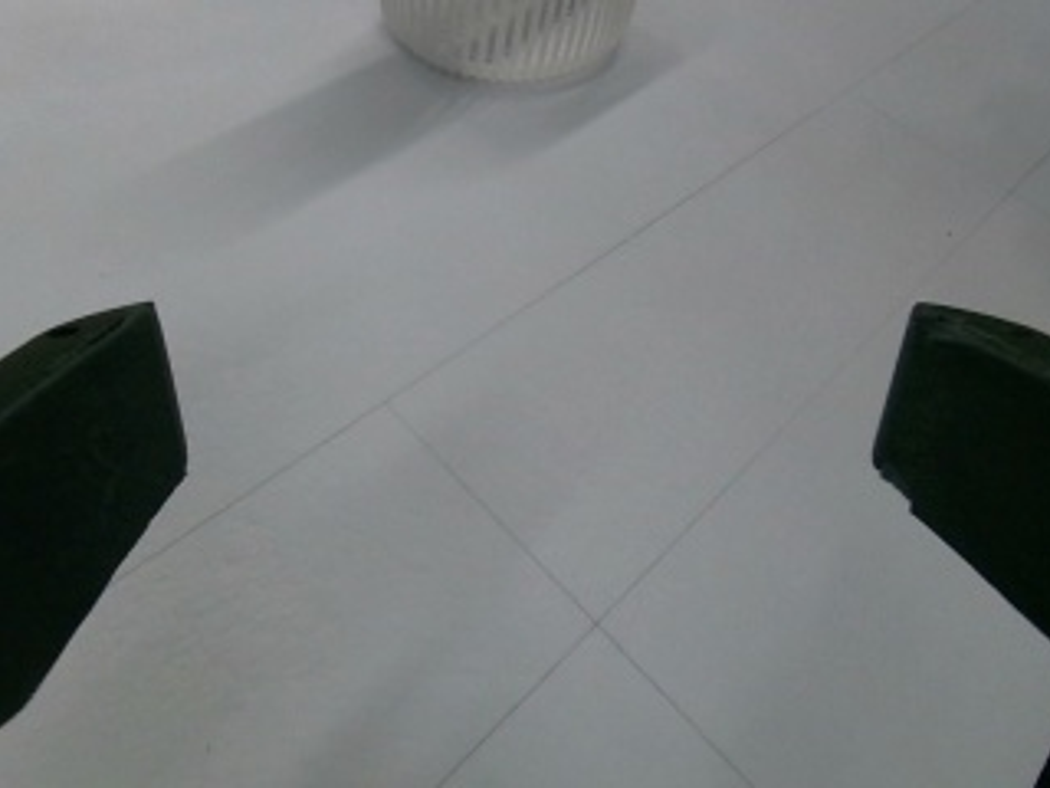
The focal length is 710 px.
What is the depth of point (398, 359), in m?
0.239
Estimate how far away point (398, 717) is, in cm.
17.8
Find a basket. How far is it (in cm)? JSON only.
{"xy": [506, 34], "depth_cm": 30.3}
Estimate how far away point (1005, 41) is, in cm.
41.6
